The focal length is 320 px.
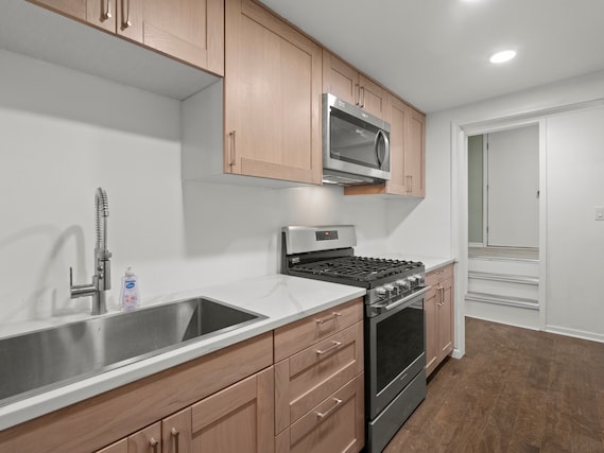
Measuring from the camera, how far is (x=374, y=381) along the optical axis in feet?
5.31

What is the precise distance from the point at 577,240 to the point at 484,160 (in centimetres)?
137

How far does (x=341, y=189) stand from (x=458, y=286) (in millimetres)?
1355

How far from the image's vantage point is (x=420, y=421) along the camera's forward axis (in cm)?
192

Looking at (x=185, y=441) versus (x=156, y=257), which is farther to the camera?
(x=156, y=257)

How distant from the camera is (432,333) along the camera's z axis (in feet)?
7.76

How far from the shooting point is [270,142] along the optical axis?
149 centimetres

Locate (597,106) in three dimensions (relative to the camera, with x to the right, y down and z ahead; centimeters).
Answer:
(205, -83, 218)

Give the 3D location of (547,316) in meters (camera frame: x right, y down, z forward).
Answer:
(2.61, 0.96, 3.36)

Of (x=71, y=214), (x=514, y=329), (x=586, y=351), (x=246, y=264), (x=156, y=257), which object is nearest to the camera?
(x=71, y=214)

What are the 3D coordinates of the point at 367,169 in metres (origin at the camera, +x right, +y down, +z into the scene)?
(0.44, -0.38, 2.11)

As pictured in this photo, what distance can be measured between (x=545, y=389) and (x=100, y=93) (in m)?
3.22

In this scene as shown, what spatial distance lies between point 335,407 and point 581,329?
3.21m

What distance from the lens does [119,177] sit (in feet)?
4.54

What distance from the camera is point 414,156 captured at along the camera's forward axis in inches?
109

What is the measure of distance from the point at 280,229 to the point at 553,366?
2.54 metres

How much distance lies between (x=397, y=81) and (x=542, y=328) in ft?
10.0

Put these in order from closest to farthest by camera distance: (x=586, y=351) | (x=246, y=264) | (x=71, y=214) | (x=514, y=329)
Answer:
1. (x=71, y=214)
2. (x=246, y=264)
3. (x=586, y=351)
4. (x=514, y=329)

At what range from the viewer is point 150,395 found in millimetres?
823

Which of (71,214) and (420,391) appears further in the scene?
(420,391)

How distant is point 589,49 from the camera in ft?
6.04

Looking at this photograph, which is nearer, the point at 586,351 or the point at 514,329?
the point at 586,351

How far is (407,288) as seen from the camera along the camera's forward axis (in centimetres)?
191
